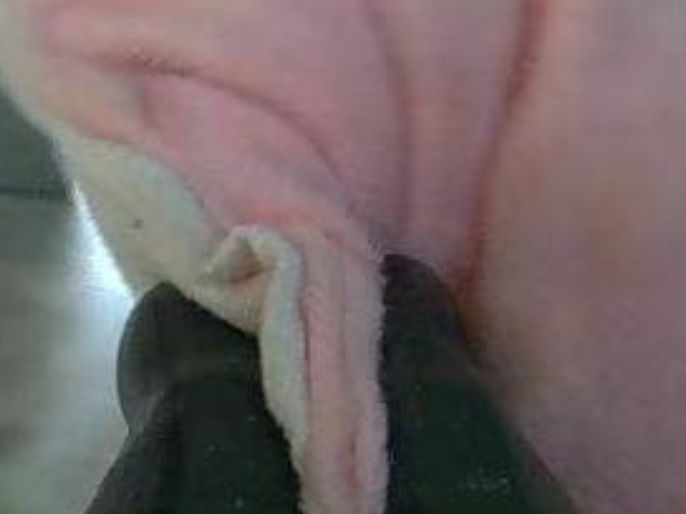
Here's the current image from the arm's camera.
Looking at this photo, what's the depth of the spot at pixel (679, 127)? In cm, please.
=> 9.8 centimeters
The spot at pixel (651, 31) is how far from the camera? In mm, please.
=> 103 millimeters
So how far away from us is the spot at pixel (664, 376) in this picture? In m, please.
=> 0.086 meters
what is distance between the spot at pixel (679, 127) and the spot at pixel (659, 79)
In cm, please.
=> 0.6 centimeters
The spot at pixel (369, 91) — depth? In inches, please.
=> 3.7 inches
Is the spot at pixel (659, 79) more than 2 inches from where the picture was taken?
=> Yes
